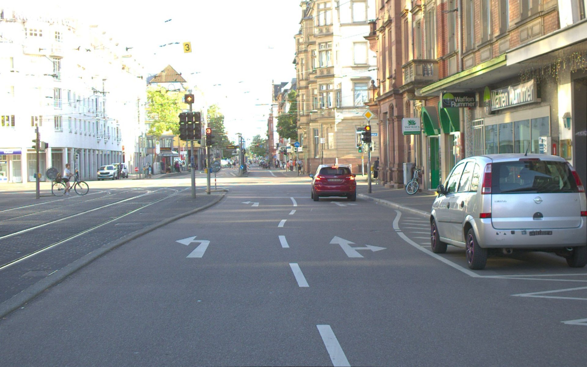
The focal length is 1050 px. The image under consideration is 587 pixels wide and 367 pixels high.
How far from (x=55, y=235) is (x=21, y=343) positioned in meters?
12.7

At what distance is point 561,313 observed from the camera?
10632 millimetres

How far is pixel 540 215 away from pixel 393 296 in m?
3.44

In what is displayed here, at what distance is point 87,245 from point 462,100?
18188 millimetres

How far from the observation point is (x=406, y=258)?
16519 mm

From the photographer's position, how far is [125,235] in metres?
20.5

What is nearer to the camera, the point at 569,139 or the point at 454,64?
the point at 569,139

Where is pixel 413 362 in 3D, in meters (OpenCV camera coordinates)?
(0.93, 1.38, 7.98)

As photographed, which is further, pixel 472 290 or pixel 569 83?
pixel 569 83

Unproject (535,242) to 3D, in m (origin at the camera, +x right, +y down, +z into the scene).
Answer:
(3.33, 0.84, 14.31)

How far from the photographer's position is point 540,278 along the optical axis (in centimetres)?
1364

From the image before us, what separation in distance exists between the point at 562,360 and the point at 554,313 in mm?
2561

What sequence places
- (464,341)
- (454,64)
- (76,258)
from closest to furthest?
1. (464,341)
2. (76,258)
3. (454,64)

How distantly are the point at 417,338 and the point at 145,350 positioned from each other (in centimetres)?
235

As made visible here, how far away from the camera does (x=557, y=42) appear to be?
21400 millimetres

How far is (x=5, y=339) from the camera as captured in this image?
8802 mm

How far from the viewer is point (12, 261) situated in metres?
15.6

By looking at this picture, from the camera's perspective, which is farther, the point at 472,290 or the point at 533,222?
the point at 533,222

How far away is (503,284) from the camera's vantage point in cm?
1312

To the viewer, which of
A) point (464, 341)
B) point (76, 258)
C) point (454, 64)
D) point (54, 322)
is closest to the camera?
point (464, 341)

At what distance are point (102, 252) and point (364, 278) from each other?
4.86 m

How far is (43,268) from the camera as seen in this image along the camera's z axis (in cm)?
1407

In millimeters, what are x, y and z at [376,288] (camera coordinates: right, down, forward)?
(1024, 1306, 12660)
